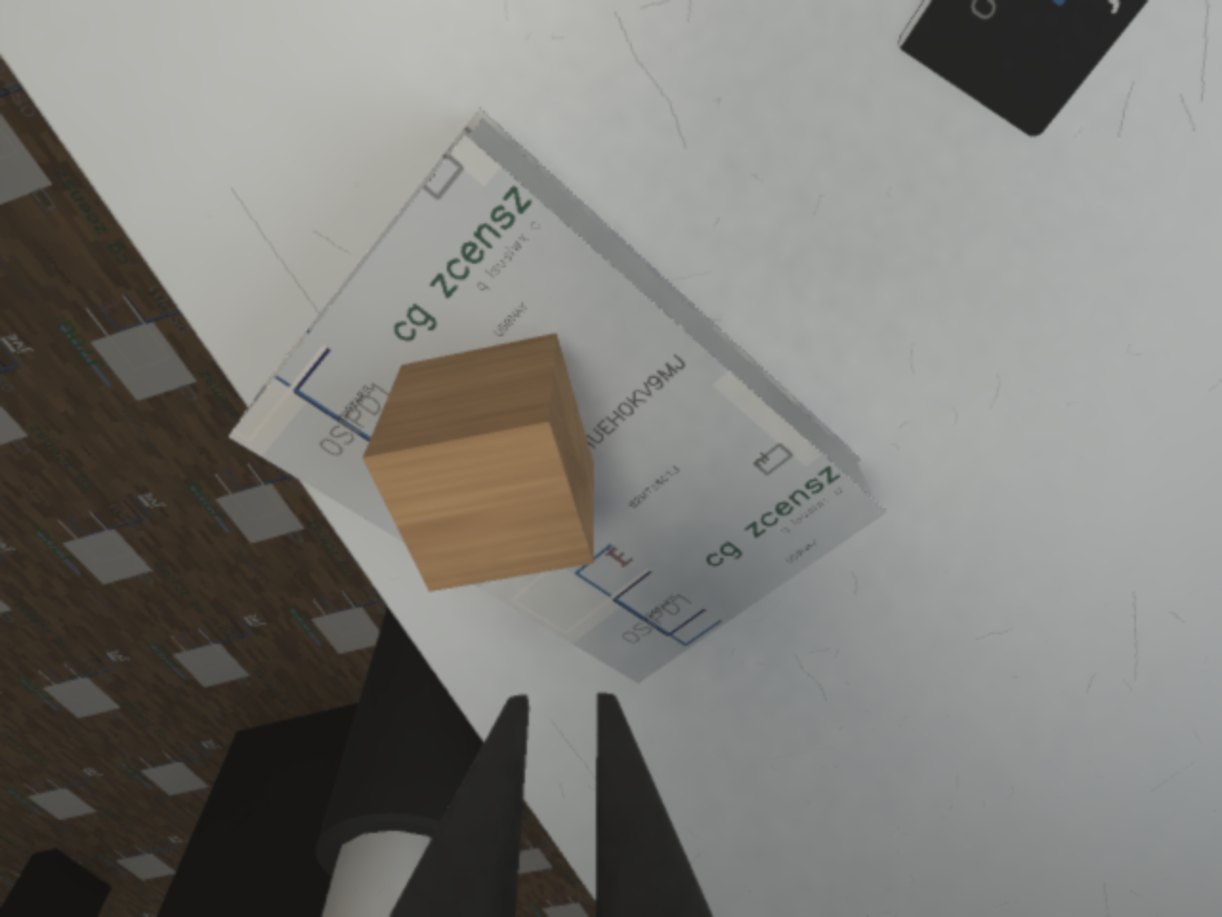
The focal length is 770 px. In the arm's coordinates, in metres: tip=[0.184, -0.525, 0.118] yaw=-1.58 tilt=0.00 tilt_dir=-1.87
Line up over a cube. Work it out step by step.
Cube: at (485, 465)
Spot straight below the gripper: (574, 387)
Offset right in the picture: about -0.021 m
Offset up in the picture: about 0.006 m (measured in the arm's xy plane; from this camera angle, the point appears below the landing spot)
Picture right, in the arm's axes = (cos(yaw), sin(yaw)) = (cos(-1.58), sin(-1.58)) = (-0.009, -1.000)
Picture up, in the arm's axes = (-sin(yaw), cos(yaw)) = (1.000, -0.009)
Move = offset right * picture right + offset up * picture up = -0.021 * (-0.009, -1.000) + 0.006 * (1.000, -0.009) = (0.006, 0.021) m
Goal = tip + move = (0.184, -0.525) + (0.006, 0.021) = (0.190, -0.504) m
Length of the move = sqrt(0.006^2 + 0.021^2) = 0.022 m
Lined up before moving (within 0.02 m)? 0.022 >= 0.02, so no
